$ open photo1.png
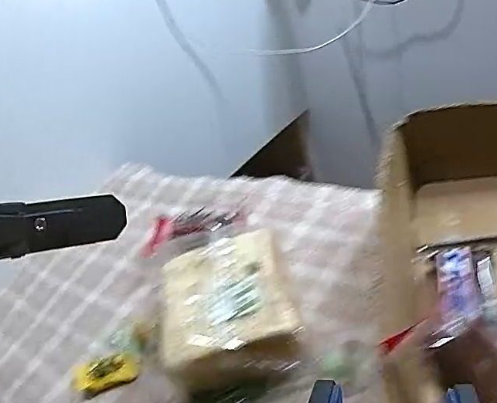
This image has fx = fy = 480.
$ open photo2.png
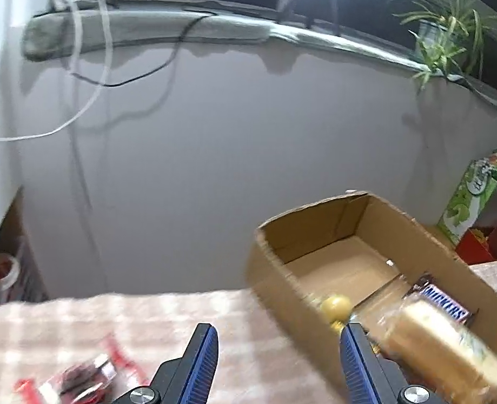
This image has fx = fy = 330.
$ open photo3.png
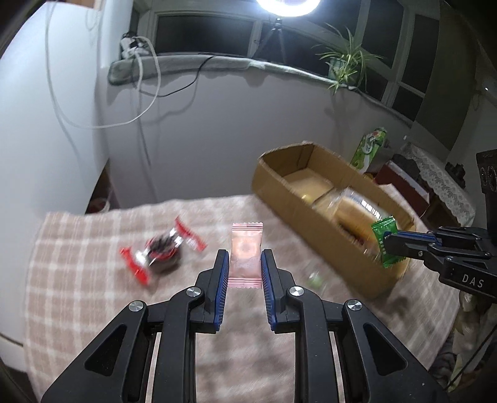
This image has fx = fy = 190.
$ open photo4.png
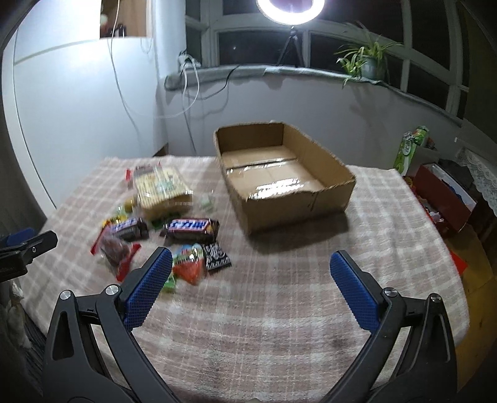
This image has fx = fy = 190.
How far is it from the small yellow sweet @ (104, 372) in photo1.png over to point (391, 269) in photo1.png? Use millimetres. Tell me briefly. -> I'd say 200 mm.
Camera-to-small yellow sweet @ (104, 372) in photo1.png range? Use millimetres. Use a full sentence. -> The camera is 295 mm from the small yellow sweet @ (104, 372) in photo1.png.
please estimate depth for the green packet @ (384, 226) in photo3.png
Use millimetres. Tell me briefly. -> About 152 mm.
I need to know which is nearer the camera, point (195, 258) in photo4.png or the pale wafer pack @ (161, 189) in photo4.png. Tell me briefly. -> Looks like point (195, 258) in photo4.png.
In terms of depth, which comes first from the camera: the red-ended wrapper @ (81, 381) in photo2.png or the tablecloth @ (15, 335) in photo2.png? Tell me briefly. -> The closer one is the red-ended wrapper.
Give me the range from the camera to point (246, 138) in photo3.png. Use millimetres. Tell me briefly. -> It's about 641 mm away.
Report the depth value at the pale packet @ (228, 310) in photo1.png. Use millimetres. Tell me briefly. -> 263 mm, roughly.
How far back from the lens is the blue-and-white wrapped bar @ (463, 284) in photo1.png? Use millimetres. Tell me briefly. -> Looks like 227 mm.
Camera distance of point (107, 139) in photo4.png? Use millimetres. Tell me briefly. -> Approximately 454 mm.
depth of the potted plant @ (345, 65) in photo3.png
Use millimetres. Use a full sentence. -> The camera is 460 mm from the potted plant @ (345, 65) in photo3.png.
